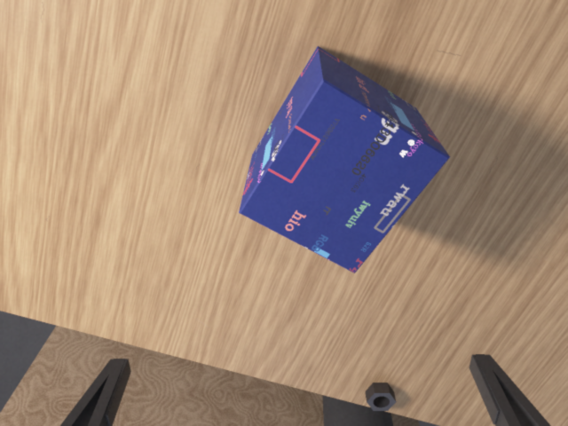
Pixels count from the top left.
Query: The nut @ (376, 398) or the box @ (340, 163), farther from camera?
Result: The nut
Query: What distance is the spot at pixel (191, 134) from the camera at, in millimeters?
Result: Roughly 286 mm
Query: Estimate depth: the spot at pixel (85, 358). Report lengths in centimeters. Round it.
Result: Roughly 71 cm
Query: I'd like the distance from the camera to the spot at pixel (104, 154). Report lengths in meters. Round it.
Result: Roughly 0.29 m
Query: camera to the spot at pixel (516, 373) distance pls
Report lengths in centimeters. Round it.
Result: Roughly 37 cm
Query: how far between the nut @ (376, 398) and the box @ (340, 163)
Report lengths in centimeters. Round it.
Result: Roughly 24 cm
